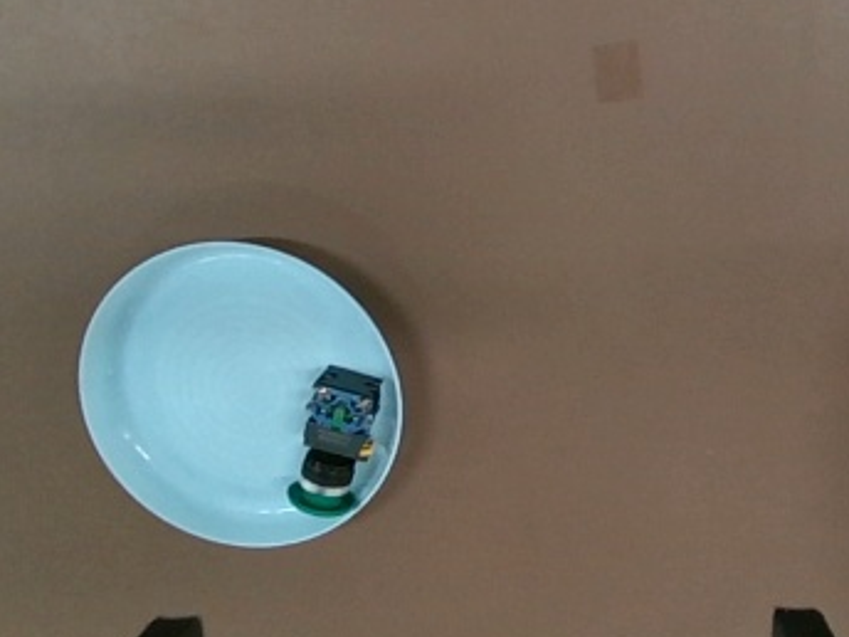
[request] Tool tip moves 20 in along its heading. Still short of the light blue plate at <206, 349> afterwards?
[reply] No.
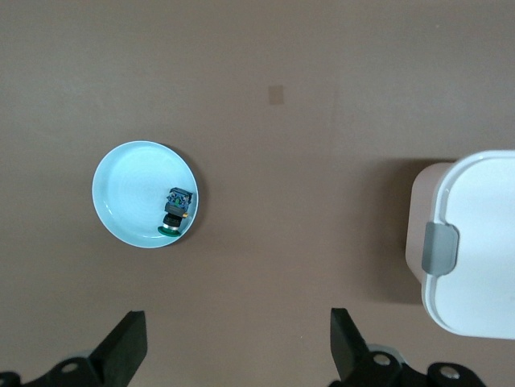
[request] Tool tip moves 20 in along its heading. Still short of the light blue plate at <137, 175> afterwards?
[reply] No.
